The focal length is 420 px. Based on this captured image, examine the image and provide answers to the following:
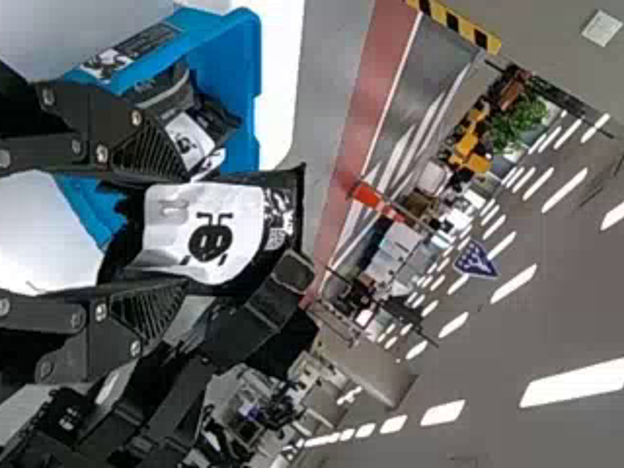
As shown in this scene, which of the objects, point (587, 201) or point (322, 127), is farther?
point (587, 201)

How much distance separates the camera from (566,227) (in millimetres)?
5458

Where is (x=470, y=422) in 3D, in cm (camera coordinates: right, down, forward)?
(163.0, 193.3, 426.8)

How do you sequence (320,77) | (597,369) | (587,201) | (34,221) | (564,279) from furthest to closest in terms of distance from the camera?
(587,201), (564,279), (597,369), (320,77), (34,221)

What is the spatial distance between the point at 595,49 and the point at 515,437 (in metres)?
2.943

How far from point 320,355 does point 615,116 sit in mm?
6267

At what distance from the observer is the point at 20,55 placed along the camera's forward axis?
12.81 inches

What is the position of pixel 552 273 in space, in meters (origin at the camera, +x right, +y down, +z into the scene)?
(2.838, 0.471, 4.878)

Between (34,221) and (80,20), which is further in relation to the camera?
(34,221)

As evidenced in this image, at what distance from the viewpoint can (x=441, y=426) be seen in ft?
15.775

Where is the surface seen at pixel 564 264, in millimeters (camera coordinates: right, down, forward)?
(2926, 350, 4789)

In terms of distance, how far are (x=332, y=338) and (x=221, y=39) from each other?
763.3 centimetres

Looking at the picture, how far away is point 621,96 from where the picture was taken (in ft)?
6.703

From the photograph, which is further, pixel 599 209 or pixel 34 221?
pixel 599 209

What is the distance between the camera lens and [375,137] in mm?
4546

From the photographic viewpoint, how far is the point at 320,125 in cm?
315.7

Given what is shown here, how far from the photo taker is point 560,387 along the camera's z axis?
10.644ft

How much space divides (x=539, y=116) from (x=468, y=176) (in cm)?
213.3

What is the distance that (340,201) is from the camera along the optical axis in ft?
16.637

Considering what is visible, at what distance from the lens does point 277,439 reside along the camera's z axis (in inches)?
287.67

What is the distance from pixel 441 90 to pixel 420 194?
13.919 ft

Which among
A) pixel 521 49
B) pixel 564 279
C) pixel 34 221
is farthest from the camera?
pixel 564 279

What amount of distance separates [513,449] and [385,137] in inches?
132.44
